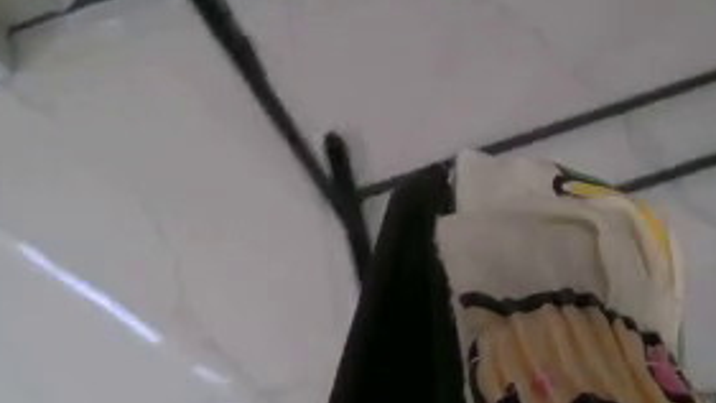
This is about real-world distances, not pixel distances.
Euclidean the spot at pixel column 149, row 149–the spot at pixel column 113, row 24: 0.34 m
the spot at pixel column 149, row 149 observed depth: 1.56 m
the spot at pixel column 633, row 16 or the spot at pixel column 113, row 24 nearer camera: The spot at pixel column 633, row 16
